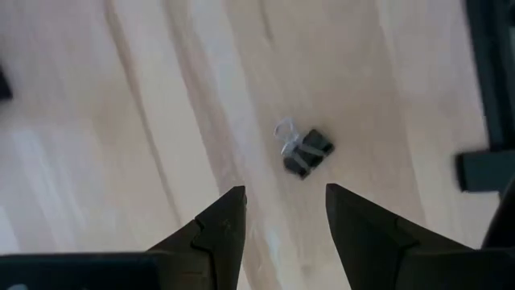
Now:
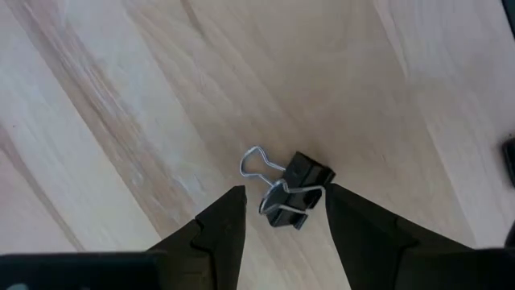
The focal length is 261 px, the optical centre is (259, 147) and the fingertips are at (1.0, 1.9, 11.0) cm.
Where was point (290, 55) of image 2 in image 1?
[321, 65]
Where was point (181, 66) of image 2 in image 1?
[253, 60]
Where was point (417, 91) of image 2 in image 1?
[403, 105]
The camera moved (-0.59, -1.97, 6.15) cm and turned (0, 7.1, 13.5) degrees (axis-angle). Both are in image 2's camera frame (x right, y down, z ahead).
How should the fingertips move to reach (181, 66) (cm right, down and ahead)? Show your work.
Same point in image 1: (253, 60)
Lens distortion: small
Corrected for the turn = (253, 60) rotated by (0, -7.1, -13.5) degrees = (200, 66)
Parallax in x = 200 - 181 = 19 px
Pixels from centre = 200 - 259 = -59 px
Depth = (focal length × move right - pixels from centre × move ahead) / parallax = (261 × (-0.59) - (-59) × 6.15) / 19 = (-153.99 - (-362.85)) / 19 = 208.86 / 19 = 11.0 cm
Right of the camera = (x - centre x) × depth / focal length = (181 - 259) × 11.0 / 261 = -3.3 cm
Down from the camera = (y - centre y) × depth / focal length = (66 - 147) × 11.0 / 261 = -3.4 cm
From the fingertips = (right, down, depth) - fingertips = (-3.3, -3.4, 11.0) - (1.0, 1.9, 11.0) = (-4.3, -5.3, 0.0) cm
Between the fingers? no
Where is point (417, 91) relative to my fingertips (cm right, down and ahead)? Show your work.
Same point in image 1: (403, 105)
Lens distortion: small
Corrected for the turn = (403, 105) rotated by (0, -7.1, -13.5) degrees = (351, 80)
Parallax in x = 351 - 417 = -66 px
Pixels from centre = 351 - 259 = 92 px
Depth = (focal length × move right - pixels from centre × move ahead) / parallax = (261 × (-0.59) - 92 × 6.15) / (-66) = (-153.99 - 565.8) / (-66) = -719.79 / (-66) = 10.9 cm
Right of the camera = (x - centre x) × depth / focal length = (417 - 259) × 10.9 / 261 = 6.6 cm
Down from the camera = (y - centre y) × depth / focal length = (91 - 147) × 10.9 / 261 = -2.3 cm
From the fingertips = (right, down, depth) - fingertips = (6.6, -2.3, 10.9) - (1.0, 1.9, 11.0) = (5.6, -4.2, -0.1) cm
Between the fingers? no
